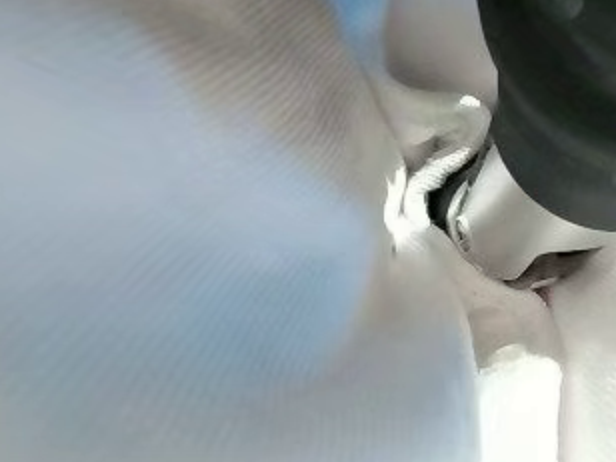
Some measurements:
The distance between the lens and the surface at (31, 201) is 0.078 m.
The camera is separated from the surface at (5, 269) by 0.078 m.
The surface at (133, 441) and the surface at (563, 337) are 0.060 m apart.
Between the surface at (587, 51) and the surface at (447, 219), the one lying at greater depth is the surface at (447, 219).
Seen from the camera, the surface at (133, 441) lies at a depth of 0.080 m.
